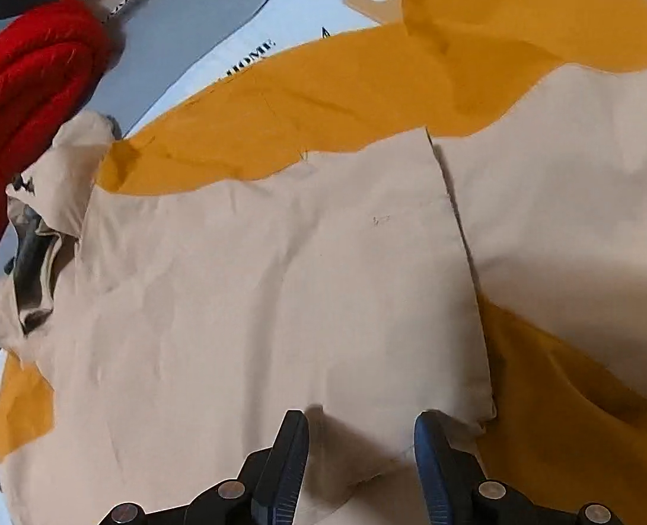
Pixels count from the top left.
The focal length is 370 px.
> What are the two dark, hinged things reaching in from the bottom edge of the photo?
They are the black fingers of a gripper.
> Out of point (483,381) and the smooth beige-and-mustard garment located at (262,277), which one is the farther away?
The smooth beige-and-mustard garment located at (262,277).
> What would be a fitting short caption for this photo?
Robot gripper above two-tone fabric
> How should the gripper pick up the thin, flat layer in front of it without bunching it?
Pinch it gently at a free edge or corner and lift slowly.
